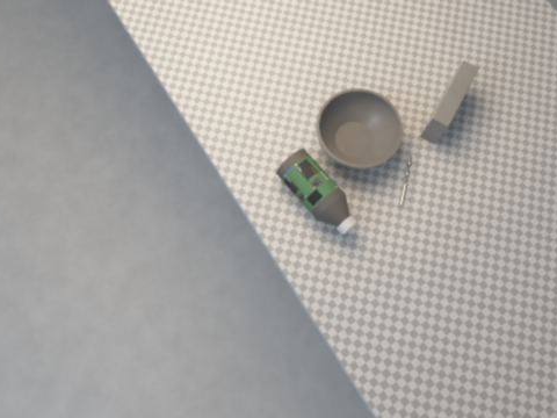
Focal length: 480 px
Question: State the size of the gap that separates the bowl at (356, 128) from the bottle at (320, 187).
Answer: 2.0 cm

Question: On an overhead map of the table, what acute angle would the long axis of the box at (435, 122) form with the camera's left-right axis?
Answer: 60 degrees

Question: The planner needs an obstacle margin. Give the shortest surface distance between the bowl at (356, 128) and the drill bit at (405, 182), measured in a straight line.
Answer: 3.9 cm

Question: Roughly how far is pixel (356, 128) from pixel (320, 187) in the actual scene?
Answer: 15.4 cm

